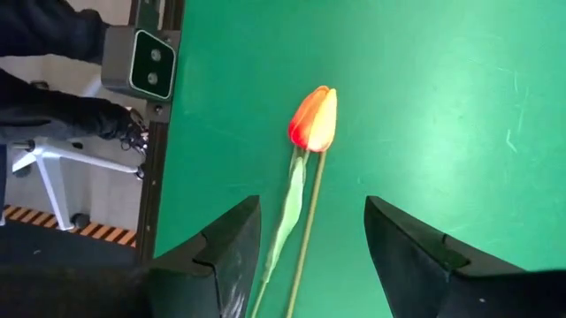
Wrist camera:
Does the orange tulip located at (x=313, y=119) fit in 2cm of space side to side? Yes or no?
No.
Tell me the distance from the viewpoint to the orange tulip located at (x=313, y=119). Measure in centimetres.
In camera coordinates, the orange tulip located at (x=313, y=119) has a depth of 19.6cm.
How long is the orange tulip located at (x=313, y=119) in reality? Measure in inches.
In the real world, the longest dimension of the orange tulip located at (x=313, y=119) is about 1.8in.
